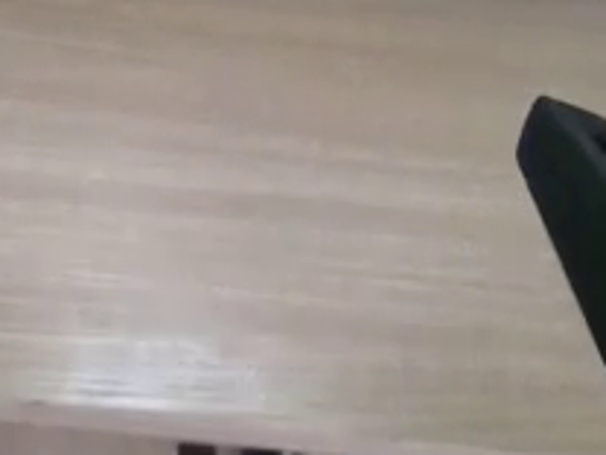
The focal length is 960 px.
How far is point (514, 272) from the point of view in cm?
50.2

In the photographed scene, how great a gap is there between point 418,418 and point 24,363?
0.180m

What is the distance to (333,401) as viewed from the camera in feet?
1.469

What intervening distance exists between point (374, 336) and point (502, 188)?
0.375ft

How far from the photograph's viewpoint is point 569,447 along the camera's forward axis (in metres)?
0.468

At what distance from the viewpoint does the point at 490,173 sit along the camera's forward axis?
526 mm

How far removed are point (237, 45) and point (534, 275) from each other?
19.4cm

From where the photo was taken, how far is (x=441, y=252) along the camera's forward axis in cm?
49.8

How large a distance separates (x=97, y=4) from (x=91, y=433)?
0.786 feet

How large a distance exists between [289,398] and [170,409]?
5.5 centimetres

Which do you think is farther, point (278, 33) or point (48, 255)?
point (278, 33)

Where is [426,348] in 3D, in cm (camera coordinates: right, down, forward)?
(5.5, 5.6, 47.1)

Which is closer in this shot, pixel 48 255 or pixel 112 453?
pixel 48 255

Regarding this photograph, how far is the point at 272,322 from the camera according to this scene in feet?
1.501

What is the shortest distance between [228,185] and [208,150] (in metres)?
0.022

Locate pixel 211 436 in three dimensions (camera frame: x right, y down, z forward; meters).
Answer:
(-0.044, 0.097, 0.446)

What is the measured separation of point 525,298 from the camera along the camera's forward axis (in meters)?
0.497

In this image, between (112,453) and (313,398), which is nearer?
(313,398)

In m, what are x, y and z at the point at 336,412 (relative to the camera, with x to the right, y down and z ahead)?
(0.013, 0.083, 0.445)

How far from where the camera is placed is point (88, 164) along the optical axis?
1.546 feet

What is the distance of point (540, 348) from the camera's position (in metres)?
0.487
